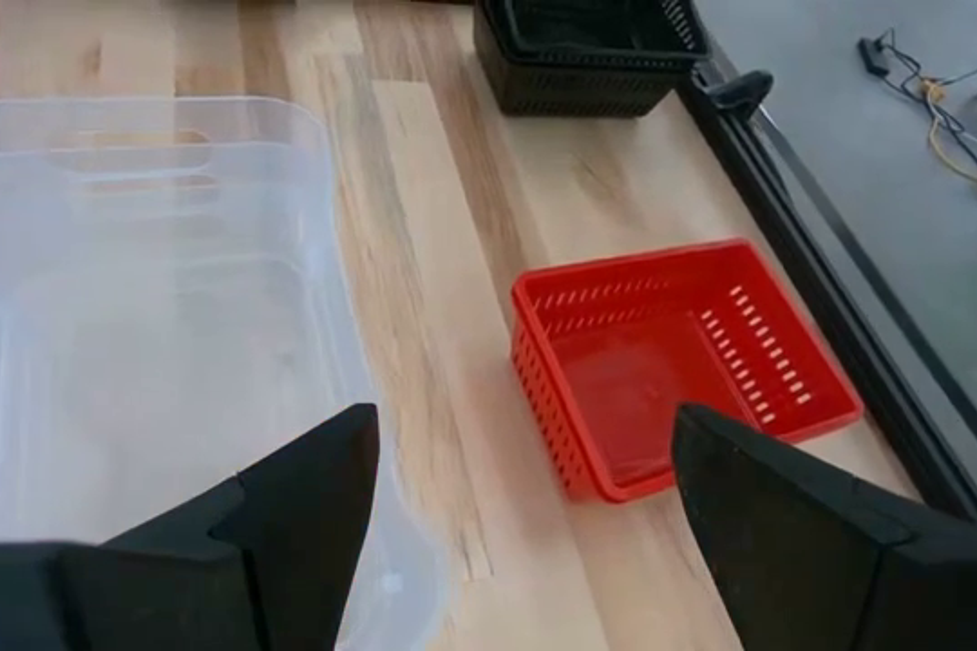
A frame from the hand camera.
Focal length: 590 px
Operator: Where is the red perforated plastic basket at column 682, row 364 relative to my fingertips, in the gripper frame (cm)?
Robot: 11.8 centimetres right, then 8.7 centimetres down, then 22.5 centimetres forward
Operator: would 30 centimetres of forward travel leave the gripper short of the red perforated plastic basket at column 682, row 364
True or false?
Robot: false
